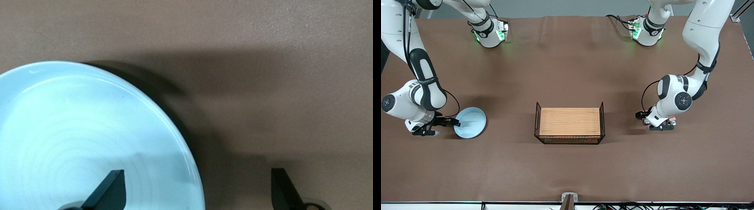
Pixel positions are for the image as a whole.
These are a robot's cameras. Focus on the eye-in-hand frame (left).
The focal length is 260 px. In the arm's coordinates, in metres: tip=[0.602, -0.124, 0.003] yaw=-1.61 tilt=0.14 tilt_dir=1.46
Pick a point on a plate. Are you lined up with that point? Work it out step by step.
Plate: pixel (80, 146)
Where the gripper would land: (198, 173)
Gap right in the image ≈ -0.088 m
Gap up in the image ≈ 0.012 m
Image right, in the arm's axes = (cos(yaw), sin(yaw)) = (cos(-1.61), sin(-1.61)) = (-0.039, -0.999)
Image up, in the arm's axes = (-sin(yaw), cos(yaw)) = (0.999, -0.039)
Move = gap right · image right + gap up · image up = -0.088 · (-0.039, -0.999) + 0.012 · (0.999, -0.039) = (0.015, 0.087) m
New position = tip + move = (0.602, -0.124) + (0.015, 0.087) = (0.617, -0.037) m
Distance to move = √(0.015² + 0.087²) = 0.088 m
Lined up (within 0.02 m)? 0.088 ≥ 0.02, so no
